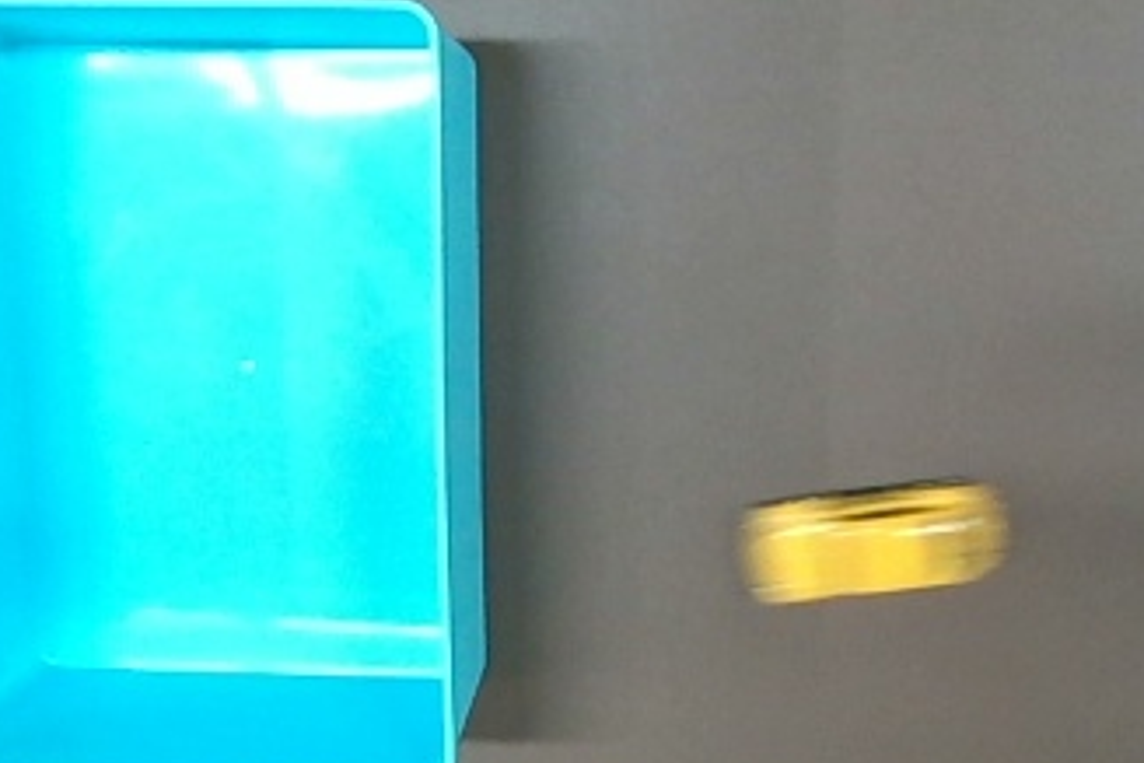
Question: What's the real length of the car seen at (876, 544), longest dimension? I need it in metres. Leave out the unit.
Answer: 0.124

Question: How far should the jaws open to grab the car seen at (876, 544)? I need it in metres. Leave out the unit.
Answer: 0.050

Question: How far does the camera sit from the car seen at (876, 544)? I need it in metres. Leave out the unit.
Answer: 0.627

